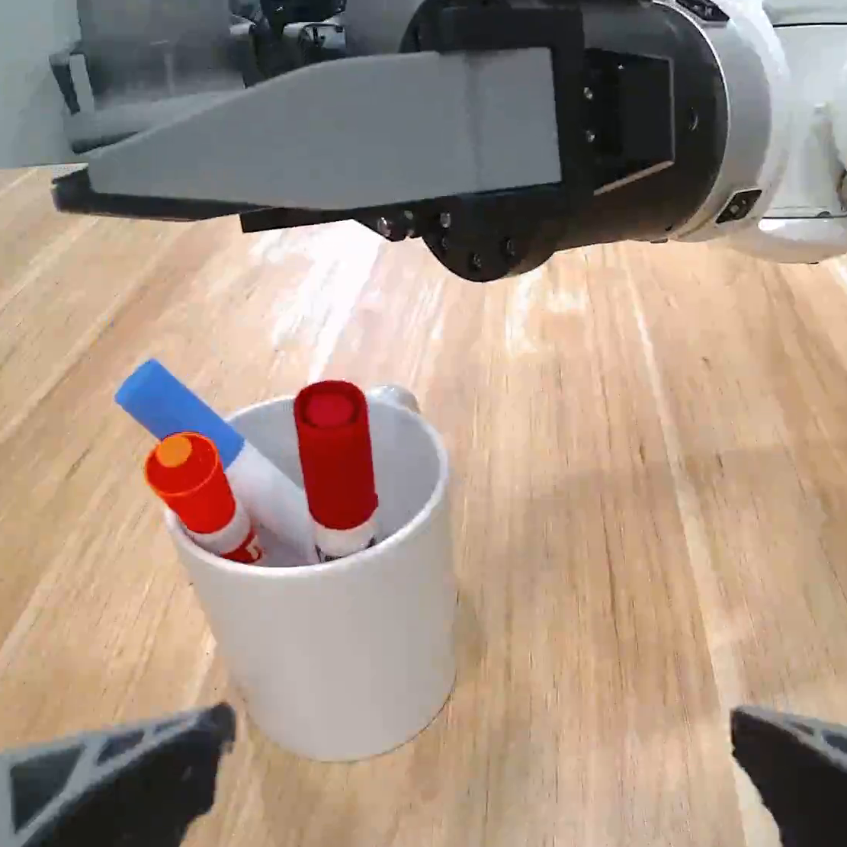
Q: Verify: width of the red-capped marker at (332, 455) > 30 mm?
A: no
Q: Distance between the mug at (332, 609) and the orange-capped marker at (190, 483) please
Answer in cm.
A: 5.1 cm
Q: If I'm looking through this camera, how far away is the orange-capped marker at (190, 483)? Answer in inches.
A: 6.7 in
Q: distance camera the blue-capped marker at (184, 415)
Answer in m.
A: 0.185 m
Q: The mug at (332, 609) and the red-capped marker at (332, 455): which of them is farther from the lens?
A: the mug
